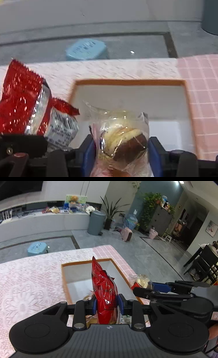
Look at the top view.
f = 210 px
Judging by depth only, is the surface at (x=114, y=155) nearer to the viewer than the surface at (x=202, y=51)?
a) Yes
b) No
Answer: a) Yes
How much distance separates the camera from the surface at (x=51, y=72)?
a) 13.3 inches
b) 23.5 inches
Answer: b) 23.5 inches
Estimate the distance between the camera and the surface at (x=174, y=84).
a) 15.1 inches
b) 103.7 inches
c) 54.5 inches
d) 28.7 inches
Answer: a) 15.1 inches
